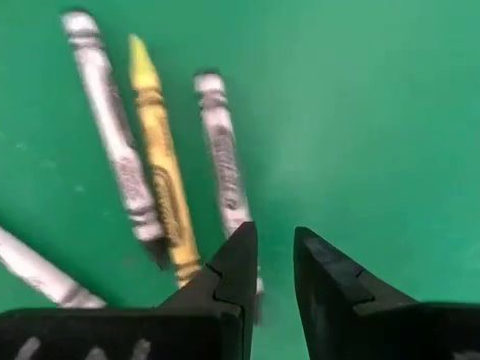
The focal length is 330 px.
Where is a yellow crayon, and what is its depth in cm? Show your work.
Location: (160, 169)
Edges: (147, 162), (176, 156)
Size in the image = sqrt((176 - 147)^2 + (162 - 156)^2) = 30 px
Real size ≈ 1.1 cm
Distance = focal length * real size / size in the image = 330 * 1.1 / 30 = 12.1 cm
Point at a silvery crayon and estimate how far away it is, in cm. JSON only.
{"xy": [224, 158], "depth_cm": 12.0}
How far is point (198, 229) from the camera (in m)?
0.126
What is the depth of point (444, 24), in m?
0.139
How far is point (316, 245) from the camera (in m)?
0.087
